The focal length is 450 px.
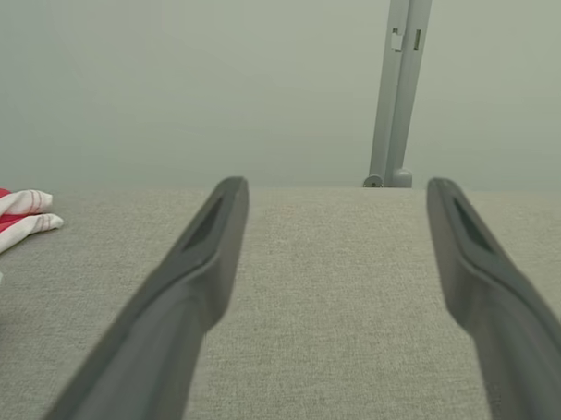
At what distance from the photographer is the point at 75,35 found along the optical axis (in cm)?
68.3

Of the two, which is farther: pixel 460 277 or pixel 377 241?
pixel 377 241

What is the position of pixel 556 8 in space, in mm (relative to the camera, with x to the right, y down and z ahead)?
(469, -341, 696)

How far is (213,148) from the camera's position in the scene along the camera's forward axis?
0.786m

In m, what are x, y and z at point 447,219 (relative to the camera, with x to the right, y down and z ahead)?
(0.034, 0.002, 0.089)

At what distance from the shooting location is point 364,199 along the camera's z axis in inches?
18.77

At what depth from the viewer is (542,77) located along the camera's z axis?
756mm

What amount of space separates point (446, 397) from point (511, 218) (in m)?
0.247

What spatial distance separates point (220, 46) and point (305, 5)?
0.147 metres

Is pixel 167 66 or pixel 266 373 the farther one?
pixel 167 66

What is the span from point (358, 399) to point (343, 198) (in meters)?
0.250

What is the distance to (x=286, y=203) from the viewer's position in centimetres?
45.7

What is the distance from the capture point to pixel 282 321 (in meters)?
0.307

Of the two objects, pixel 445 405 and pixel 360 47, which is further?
pixel 360 47

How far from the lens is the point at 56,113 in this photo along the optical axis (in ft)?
2.437

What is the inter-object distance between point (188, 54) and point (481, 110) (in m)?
0.521

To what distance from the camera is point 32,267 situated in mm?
360

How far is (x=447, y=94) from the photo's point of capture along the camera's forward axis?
2.521 ft

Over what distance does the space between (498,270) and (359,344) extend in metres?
0.227

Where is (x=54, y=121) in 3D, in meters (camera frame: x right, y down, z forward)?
(-0.359, -0.144, 0.749)

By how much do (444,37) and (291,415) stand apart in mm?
671

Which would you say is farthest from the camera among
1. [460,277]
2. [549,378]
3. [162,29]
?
[162,29]

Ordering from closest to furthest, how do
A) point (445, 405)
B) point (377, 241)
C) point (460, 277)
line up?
1. point (460, 277)
2. point (445, 405)
3. point (377, 241)
